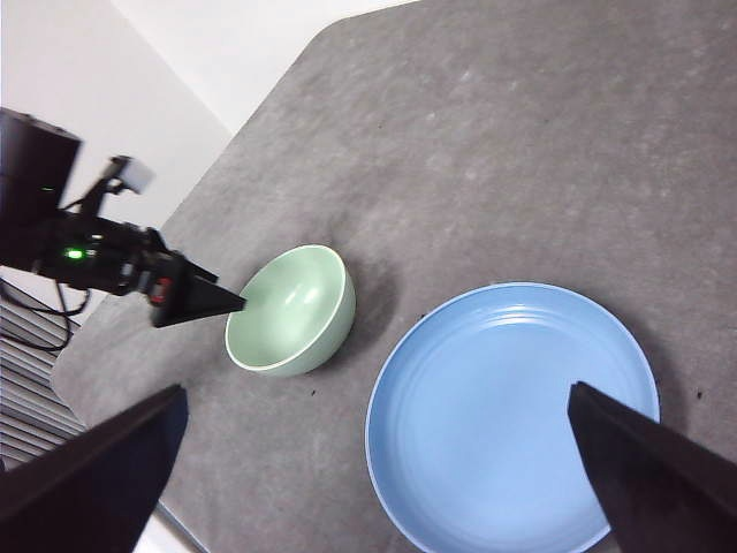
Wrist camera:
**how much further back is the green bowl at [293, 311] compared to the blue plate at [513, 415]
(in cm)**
18.2 centimetres

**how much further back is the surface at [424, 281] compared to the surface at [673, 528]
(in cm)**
39.4 centimetres

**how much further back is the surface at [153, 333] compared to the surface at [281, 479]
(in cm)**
23.0 centimetres

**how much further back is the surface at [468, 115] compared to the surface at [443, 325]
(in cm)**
17.8 centimetres

